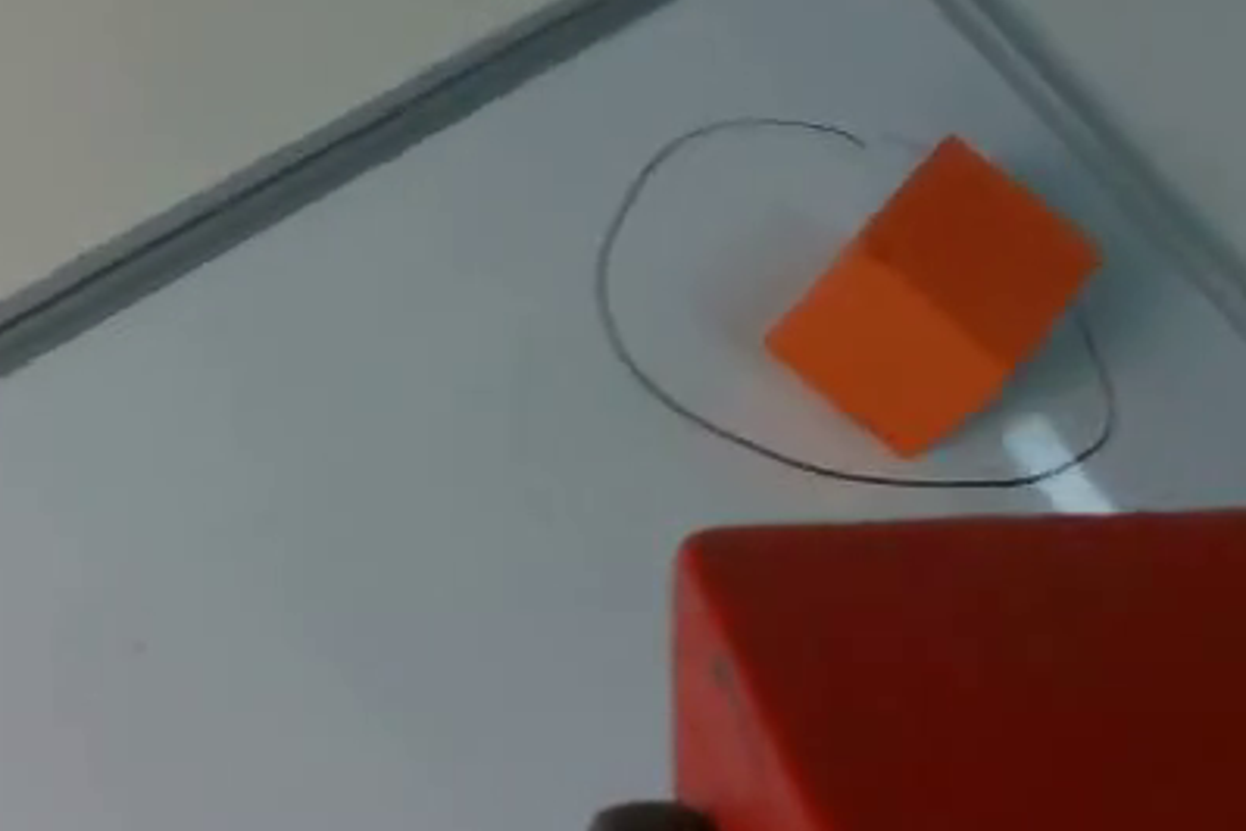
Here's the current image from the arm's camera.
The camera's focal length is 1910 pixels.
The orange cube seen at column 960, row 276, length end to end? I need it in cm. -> 7.1 centimetres
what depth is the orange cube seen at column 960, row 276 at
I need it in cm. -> 46.5 centimetres
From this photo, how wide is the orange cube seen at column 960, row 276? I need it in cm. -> 5.0 centimetres
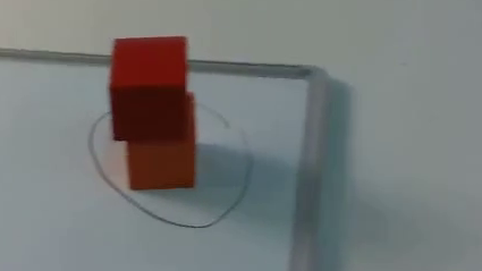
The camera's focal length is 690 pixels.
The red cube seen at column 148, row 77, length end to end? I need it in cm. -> 6.7 centimetres
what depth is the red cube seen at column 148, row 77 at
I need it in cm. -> 43.3 centimetres
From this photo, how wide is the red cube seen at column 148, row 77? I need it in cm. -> 4.7 centimetres
